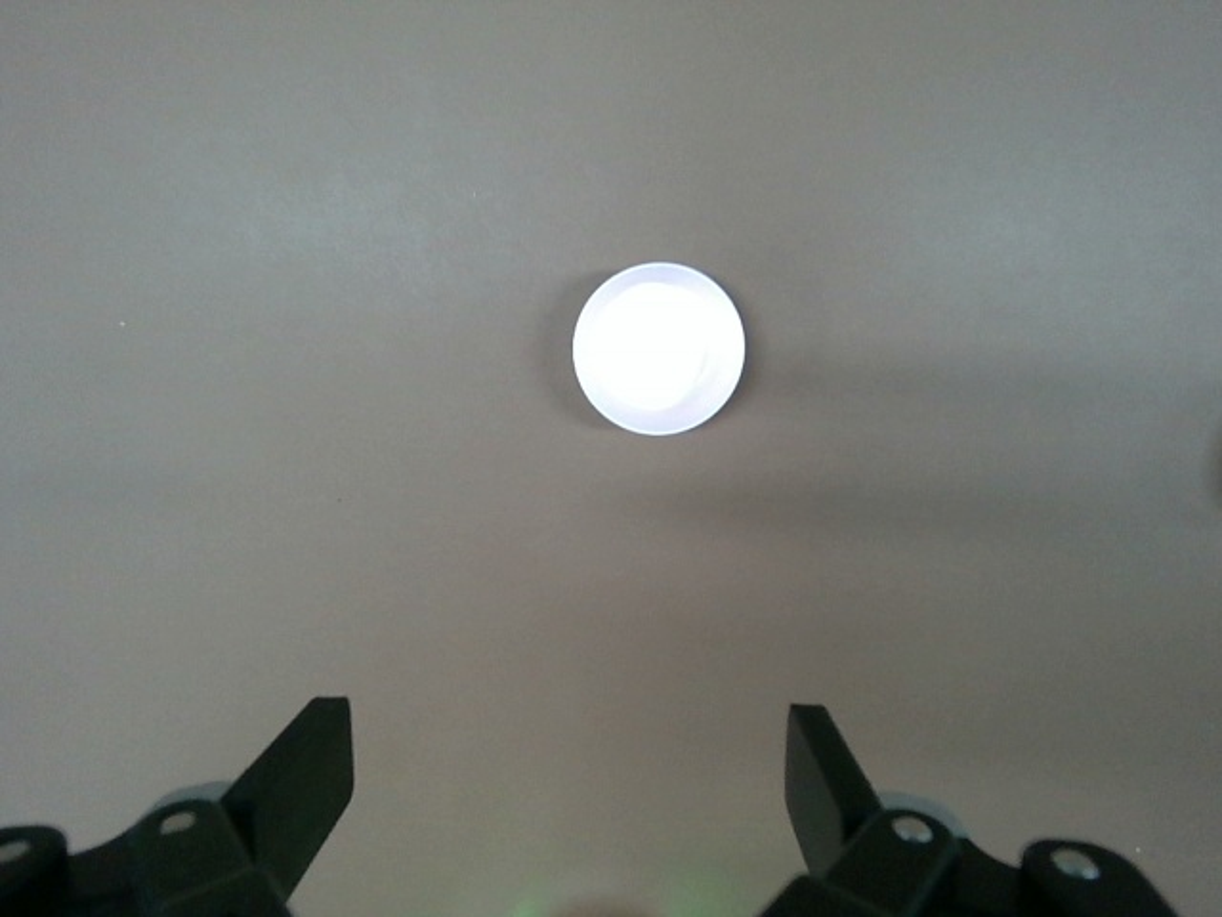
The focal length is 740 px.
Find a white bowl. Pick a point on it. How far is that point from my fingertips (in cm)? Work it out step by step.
Where the fingertips would meet: pixel (570, 746), depth: about 16.4 cm
White bowl: pixel (661, 350), depth: about 55.3 cm
Forward = object depth - fingertip depth = 55.3 - 16.4 = 38.9 cm
Right of the fingertips: about 4.4 cm
Down from the fingertips: about -14.9 cm
Distance = sqrt(forward^2 + right^2 + down^2) = sqrt(38.9^2 + 4.4^2 + (-14.9)^2) = 41.9 cm
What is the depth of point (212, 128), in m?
0.519
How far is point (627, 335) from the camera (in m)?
0.550
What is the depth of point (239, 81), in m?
0.512
